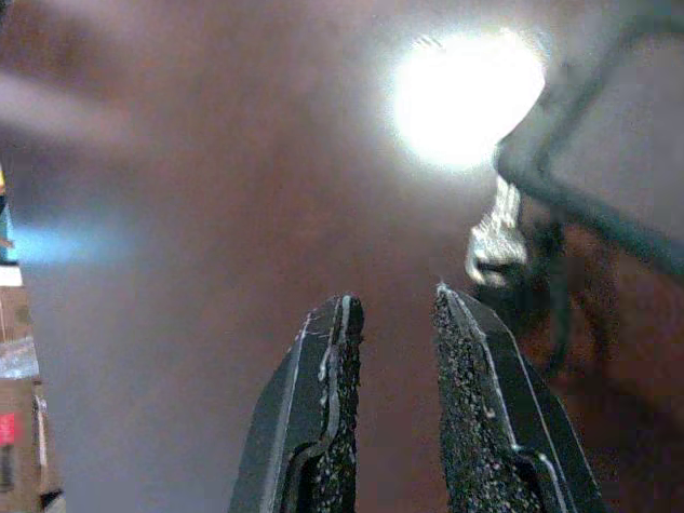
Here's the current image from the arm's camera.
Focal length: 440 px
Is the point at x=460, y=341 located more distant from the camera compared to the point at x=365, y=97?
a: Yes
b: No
b

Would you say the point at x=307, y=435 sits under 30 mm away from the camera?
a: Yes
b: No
b

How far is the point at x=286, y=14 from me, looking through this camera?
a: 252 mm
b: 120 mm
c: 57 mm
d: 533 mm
a

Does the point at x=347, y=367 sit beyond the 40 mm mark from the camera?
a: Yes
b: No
a

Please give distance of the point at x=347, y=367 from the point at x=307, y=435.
19 mm

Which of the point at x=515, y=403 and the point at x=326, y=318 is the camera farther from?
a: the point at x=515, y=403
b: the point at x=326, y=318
b

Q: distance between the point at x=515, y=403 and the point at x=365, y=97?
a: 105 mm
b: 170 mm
b

